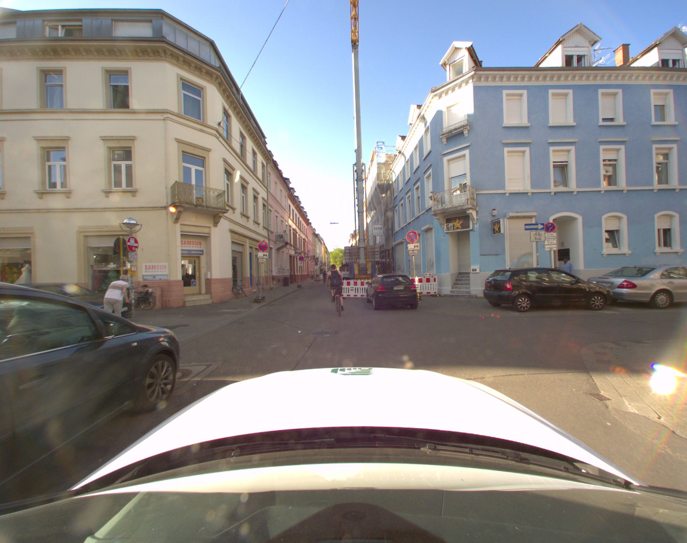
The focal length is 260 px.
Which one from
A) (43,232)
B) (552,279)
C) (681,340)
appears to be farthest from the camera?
(43,232)

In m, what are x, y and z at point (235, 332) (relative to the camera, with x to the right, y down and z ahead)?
(-3.12, 1.71, 7.10)

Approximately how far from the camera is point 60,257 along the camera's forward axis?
1183cm

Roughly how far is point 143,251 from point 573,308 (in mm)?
17603

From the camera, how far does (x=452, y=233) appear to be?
1408cm

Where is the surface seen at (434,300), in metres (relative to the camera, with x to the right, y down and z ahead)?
(4.09, 1.45, 12.28)

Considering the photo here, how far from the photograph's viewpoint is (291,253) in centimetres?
3526

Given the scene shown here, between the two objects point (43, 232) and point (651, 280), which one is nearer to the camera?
point (651, 280)

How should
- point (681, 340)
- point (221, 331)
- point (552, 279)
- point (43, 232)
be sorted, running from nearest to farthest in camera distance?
1. point (681, 340)
2. point (221, 331)
3. point (552, 279)
4. point (43, 232)

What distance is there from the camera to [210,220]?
1331 centimetres

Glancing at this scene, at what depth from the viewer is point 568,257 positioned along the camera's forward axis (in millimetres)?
11761

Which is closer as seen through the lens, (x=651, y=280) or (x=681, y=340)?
(x=681, y=340)

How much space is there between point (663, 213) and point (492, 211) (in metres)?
8.88

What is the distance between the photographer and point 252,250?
63.4ft

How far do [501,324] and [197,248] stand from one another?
14.0 m

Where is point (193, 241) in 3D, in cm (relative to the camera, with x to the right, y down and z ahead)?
(-812, -148, 1347)

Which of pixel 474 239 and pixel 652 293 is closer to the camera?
pixel 652 293

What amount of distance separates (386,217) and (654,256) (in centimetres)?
2070

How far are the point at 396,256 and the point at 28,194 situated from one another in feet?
77.1

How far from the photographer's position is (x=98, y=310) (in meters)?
2.49

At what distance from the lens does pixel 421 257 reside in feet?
56.7

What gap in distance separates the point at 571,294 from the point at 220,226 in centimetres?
1558

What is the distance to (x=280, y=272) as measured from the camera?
27.8m
